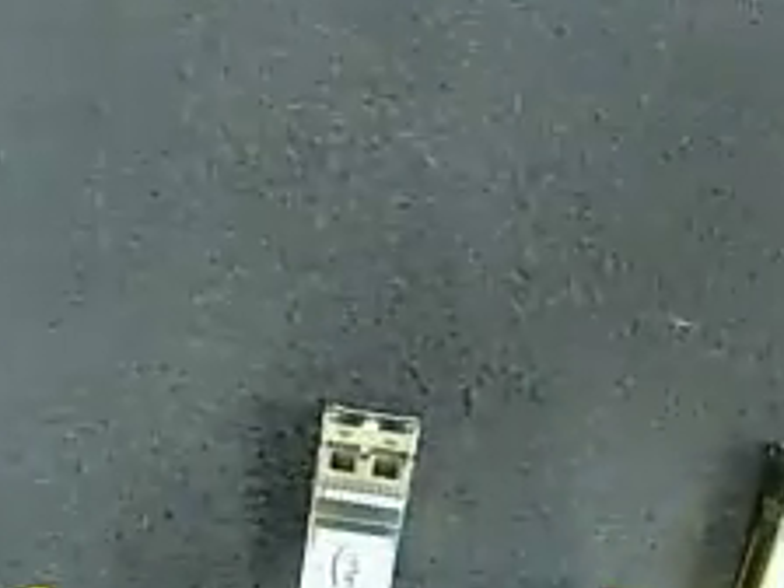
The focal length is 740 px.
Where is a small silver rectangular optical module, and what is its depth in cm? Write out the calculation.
Pixel: (351, 575)
Opposite edges: (301, 572), (391, 585)
Size in the image = √((391 - 301)² + (585 - 572)²) = 91 px
True size ≈ 1.4 cm
Depth = focal length × true size / size in the image = 740 × 1.4 / 91 = 11.4 cm
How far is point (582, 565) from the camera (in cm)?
11.1
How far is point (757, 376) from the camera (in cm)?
10.8
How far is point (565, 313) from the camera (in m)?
0.111
